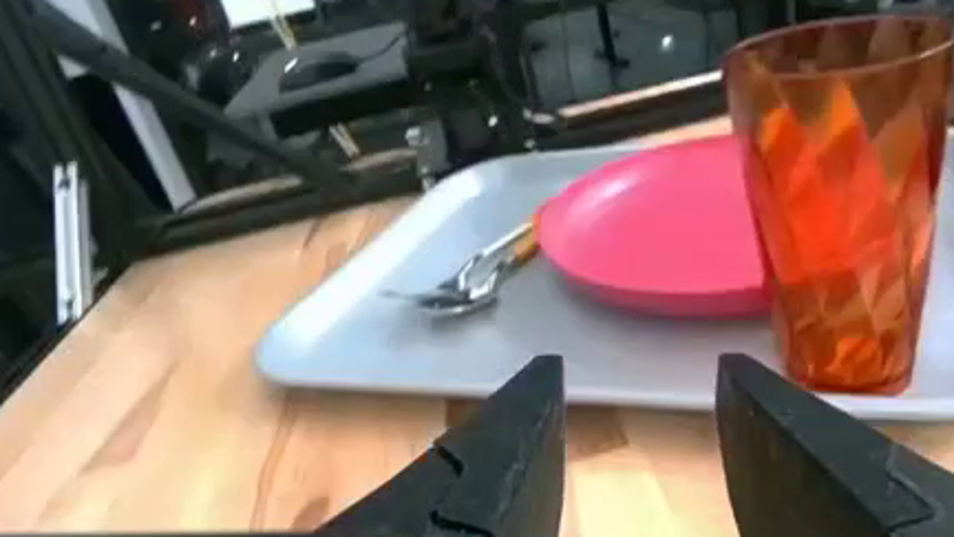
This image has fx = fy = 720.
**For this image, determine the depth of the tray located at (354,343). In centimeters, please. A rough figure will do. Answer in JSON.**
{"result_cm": 47}

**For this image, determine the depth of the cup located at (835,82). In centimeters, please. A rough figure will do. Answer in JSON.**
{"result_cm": 26}

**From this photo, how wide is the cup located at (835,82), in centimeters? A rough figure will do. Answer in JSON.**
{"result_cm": 7}

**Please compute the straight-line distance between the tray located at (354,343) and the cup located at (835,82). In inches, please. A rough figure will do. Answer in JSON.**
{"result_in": 14}

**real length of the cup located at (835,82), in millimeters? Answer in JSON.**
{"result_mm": 165}

